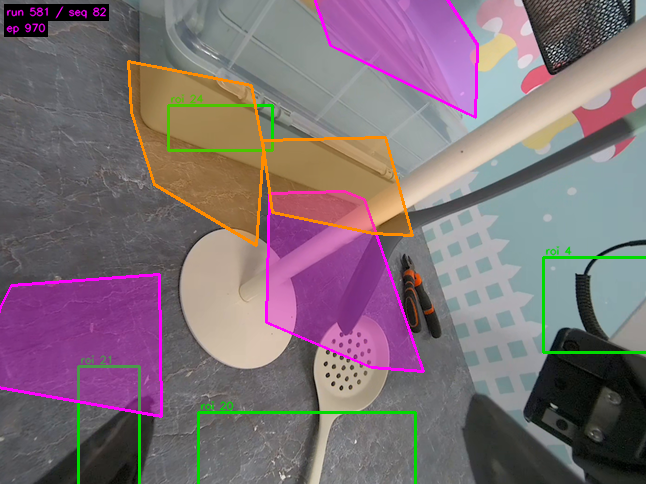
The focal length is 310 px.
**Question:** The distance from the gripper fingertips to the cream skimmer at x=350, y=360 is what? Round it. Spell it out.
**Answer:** twenty-nine centimetres

